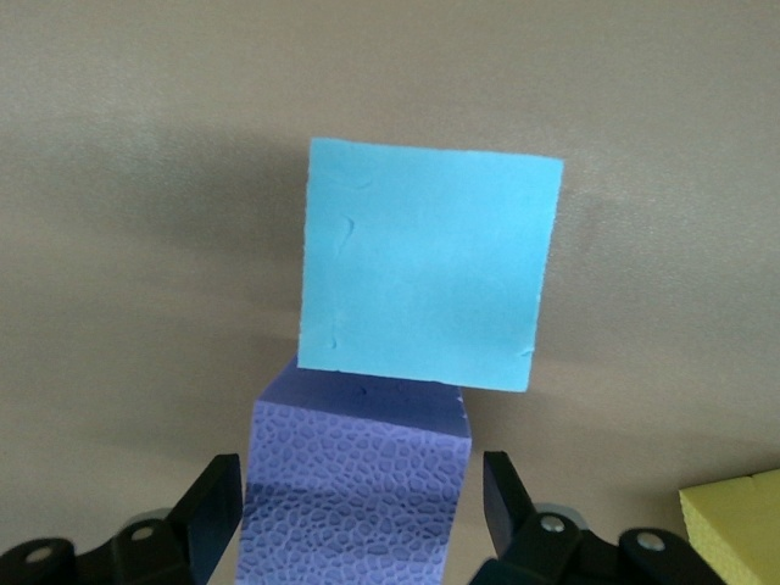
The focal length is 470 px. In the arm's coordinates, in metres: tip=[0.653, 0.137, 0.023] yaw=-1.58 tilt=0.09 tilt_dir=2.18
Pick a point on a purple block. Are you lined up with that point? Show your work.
Purple block: at (358, 457)
Going straight down, the gripper lands at: (361, 466)
Offset right in the image ≈ 0.004 m
Offset up in the image ≈ 0.021 m
Image right, in the arm's axes = (cos(yaw), sin(yaw)) = (cos(-1.58), sin(-1.58)) = (-0.009, -1.000)
Image up, in the arm's axes = (-sin(yaw), cos(yaw)) = (1.000, -0.009)
Move = offset right · image right + offset up · image up = 0.004 · (-0.009, -1.000) + 0.021 · (1.000, -0.009) = (0.021, -0.004) m
Goal = tip + move = (0.653, 0.137) + (0.021, -0.004) = (0.674, 0.133) m
Distance to move = √(0.021² + (-0.004)²) = 0.021 m
Lined up (within 0.02 m)? 0.021 ≥ 0.02, so no
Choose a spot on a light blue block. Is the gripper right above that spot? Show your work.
Light blue block: at (429, 240)
Going straight down, the gripper lands at: (361, 466)
Offset right in the image ≈ 0.023 m
Offset up in the image ≈ 0.080 m
Image right, in the arm's axes = (cos(yaw), sin(yaw)) = (cos(-1.58), sin(-1.58)) = (-0.009, -1.000)
Image up, in the arm's axes = (-sin(yaw), cos(yaw)) = (1.000, -0.009)
Move = offset right · image right + offset up · image up = 0.023 · (-0.009, -1.000) + 0.080 · (1.000, -0.009) = (0.080, -0.024) m
Goal = tip + move = (0.653, 0.137) + (0.080, -0.024) = (0.733, 0.113) m
Distance to move = √(0.080² + (-0.024)²) = 0.084 m
Lined up (within 0.02 m)? 0.084 ≥ 0.02, so no
